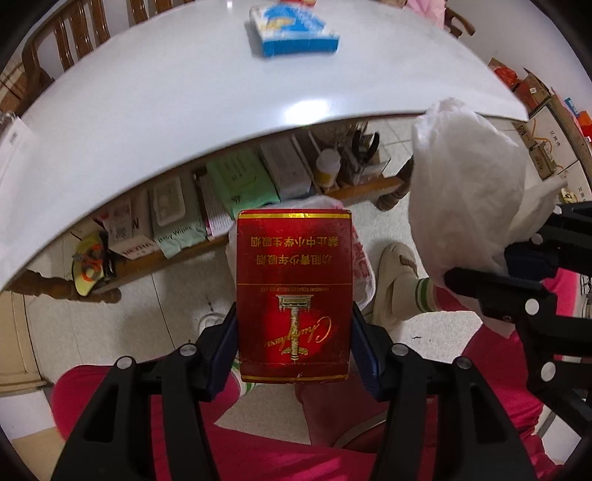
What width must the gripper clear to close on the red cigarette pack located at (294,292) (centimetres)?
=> Approx. 5.5 centimetres
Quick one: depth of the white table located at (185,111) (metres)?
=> Approx. 0.119 metres
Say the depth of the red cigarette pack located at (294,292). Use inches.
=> Approx. 4.0 inches
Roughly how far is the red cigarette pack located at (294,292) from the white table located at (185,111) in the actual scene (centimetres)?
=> Approx. 13.4 centimetres
